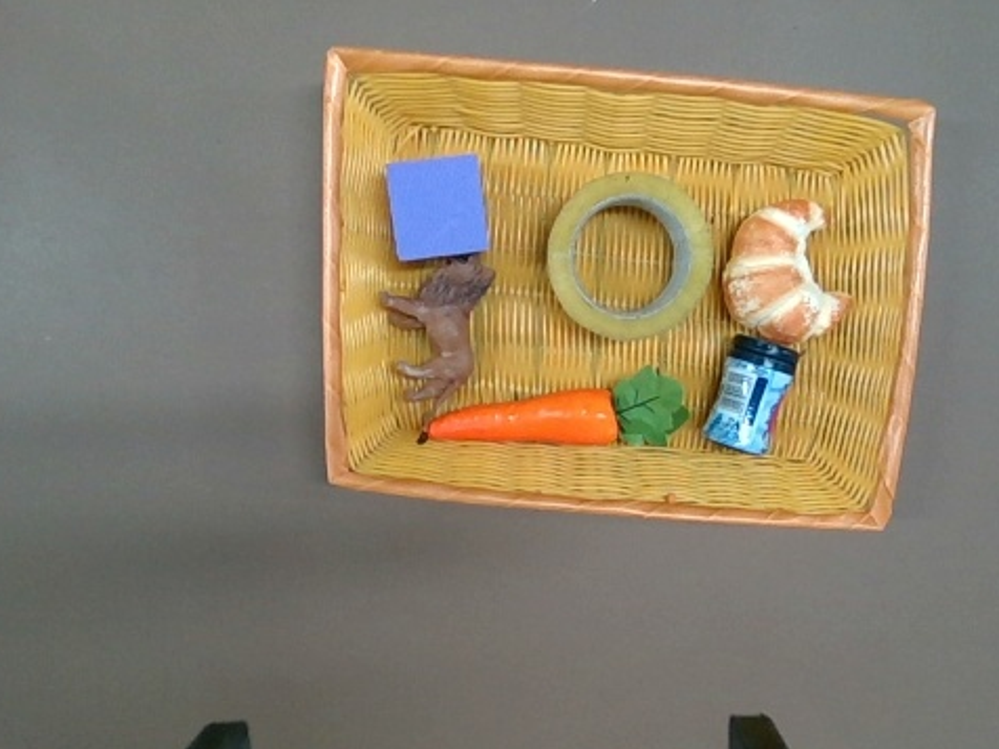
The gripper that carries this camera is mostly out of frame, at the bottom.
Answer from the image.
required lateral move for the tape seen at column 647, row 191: Right
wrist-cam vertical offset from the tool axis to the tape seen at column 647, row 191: Up 0.18 m
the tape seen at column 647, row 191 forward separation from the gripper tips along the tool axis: 0.39 m
